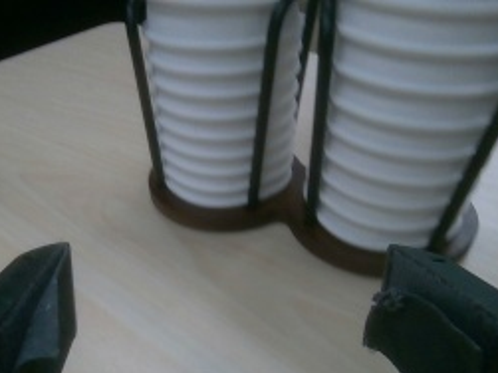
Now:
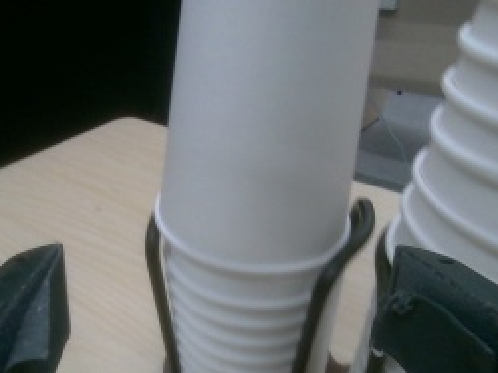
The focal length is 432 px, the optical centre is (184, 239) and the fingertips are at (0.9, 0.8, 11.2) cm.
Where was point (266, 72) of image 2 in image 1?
out of view
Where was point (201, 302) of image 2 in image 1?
[176, 81]
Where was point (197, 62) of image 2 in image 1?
out of view
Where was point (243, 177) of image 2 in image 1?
out of view
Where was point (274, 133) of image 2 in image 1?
out of view
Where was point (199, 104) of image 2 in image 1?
out of view
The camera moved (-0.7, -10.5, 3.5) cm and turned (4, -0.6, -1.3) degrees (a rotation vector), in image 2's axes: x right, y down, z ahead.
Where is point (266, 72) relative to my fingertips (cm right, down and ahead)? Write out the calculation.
In image 1: out of view, so can't triangulate
Depth ≈ 14.5 cm
Right of the camera = (x − centre x) × depth / focal length = (266 − 184) × 14.5 / 432 = 2.8 cm
Down from the camera = (y − centre y) × depth / focal length = (72 − 239) × 14.5 / 432 = -5.6 cm
Offset = (right, down, depth) − fingertips = (2.8, -5.6, 14.5) − (0.9, 0.8, 11.2) = (1.9, -6.4, 3.3) cm
Is that point where the fingertips would close? no
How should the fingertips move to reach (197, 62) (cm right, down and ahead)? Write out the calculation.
In image 1: out of view, so can't triangulate
Depth ≈ 15.4 cm
Right of the camera = (x − centre x) × depth / focal length = (197 − 184) × 15.4 / 432 = 0.5 cm
Down from the camera = (y − centre y) × depth / focal length = (62 − 239) × 15.4 / 432 = -6.3 cm
Offset = (right, down, depth) − fingertips = (0.5, -6.3, 15.4) − (0.9, 0.8, 11.2) = (-0.4, -7.1, 4.2) cm
Is that point where the fingertips would close? no
